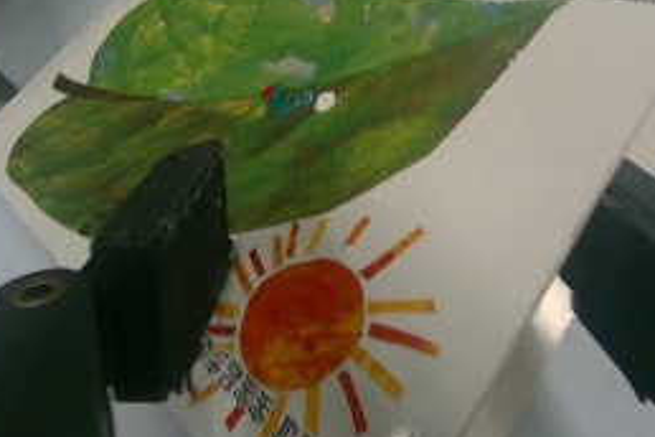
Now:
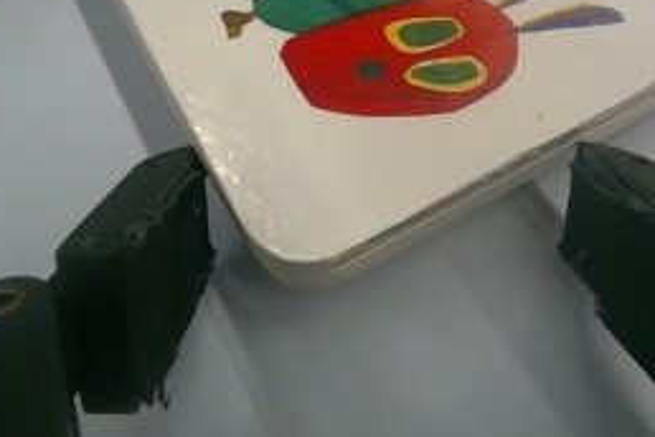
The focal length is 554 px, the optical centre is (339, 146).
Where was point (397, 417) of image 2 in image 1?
out of view
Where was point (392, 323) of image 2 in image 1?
out of view
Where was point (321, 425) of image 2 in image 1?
out of view
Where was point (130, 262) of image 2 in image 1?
on the gripper
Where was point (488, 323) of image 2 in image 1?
out of view
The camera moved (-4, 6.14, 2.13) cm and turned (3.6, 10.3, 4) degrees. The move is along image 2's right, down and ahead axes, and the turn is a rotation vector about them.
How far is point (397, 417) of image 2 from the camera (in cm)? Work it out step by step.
In image 1: out of view, so can't triangulate
Estimated depth ≈ 9.2 cm
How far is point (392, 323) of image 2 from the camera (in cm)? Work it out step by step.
In image 1: out of view, so can't triangulate
Estimated depth ≈ 10.0 cm
